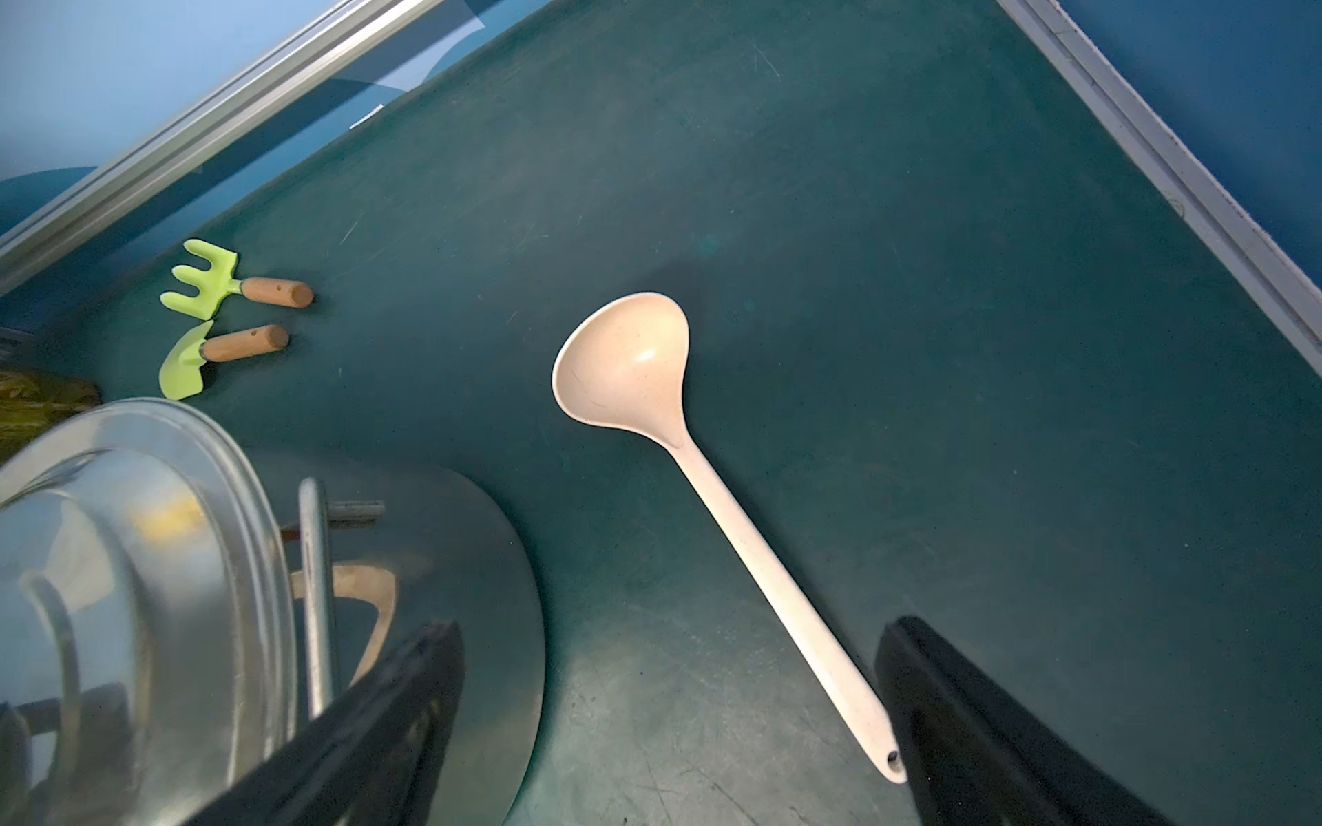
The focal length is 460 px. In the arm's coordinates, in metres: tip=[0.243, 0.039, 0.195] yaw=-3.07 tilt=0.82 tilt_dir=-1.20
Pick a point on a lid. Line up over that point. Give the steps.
Lid: at (149, 681)
Spot straight below the gripper: (761, 592)
Offset right in the image ≈ -0.164 m
Offset up in the image ≈ -0.017 m
Image right, in the arm's axes = (cos(yaw), sin(yaw)) = (cos(-3.07), sin(-3.07)) = (-0.997, -0.072)
Image up, in the arm's axes = (-sin(yaw), cos(yaw)) = (0.072, -0.997)
Move = offset right · image right + offset up · image up = -0.164 · (-0.997, -0.072) + (-0.017) · (0.072, -0.997) = (0.162, 0.029) m
Goal = tip + move = (0.243, 0.039) + (0.162, 0.029) = (0.405, 0.068) m
Distance to move = √(0.162² + 0.029²) = 0.165 m
Lined up before the move (within 0.02 m)? 0.165 ≥ 0.02, so no
